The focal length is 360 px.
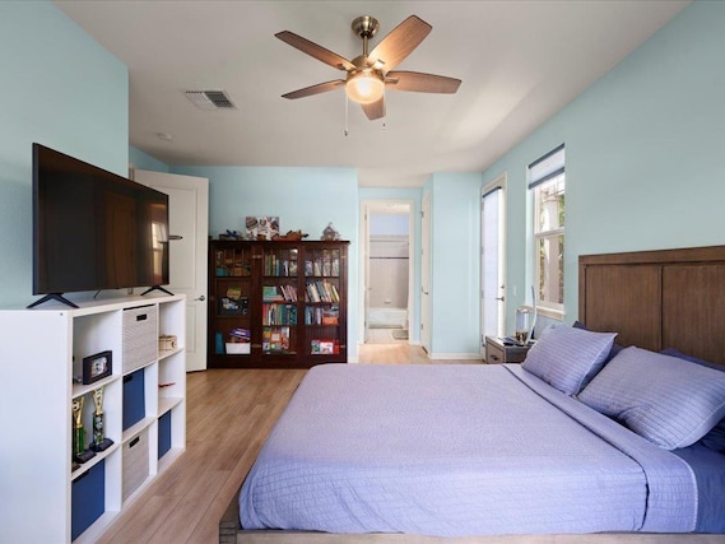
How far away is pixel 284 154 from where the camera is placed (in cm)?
430

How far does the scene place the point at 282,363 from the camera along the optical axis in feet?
14.8

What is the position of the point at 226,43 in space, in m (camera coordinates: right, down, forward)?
(-0.81, -1.35, 2.18)

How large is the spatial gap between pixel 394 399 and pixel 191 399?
242 centimetres

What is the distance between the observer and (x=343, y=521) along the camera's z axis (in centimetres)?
118

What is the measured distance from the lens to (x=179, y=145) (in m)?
4.01

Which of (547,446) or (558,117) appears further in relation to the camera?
(558,117)

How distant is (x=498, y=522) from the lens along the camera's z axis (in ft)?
3.78

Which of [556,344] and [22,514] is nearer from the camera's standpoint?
[22,514]

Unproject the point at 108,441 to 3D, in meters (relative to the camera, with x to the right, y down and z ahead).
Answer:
(-1.21, 0.81, 1.76)

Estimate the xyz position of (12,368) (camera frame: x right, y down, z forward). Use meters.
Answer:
(-1.38, 0.38, 1.47)

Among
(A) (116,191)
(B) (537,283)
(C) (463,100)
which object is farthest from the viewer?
(B) (537,283)

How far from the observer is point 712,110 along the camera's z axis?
5.47 feet

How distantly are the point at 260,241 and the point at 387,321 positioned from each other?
13.6 feet

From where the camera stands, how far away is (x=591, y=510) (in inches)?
45.3

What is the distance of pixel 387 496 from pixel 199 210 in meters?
4.03

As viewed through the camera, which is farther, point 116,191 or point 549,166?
point 549,166

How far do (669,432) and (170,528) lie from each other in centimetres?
212

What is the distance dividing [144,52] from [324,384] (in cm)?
230

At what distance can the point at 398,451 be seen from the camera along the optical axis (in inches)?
50.5

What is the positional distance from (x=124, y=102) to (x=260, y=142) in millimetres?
1532

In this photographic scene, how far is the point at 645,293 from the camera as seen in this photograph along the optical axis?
2060mm

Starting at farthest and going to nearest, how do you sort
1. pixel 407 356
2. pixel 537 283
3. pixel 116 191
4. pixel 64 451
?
1. pixel 407 356
2. pixel 537 283
3. pixel 116 191
4. pixel 64 451
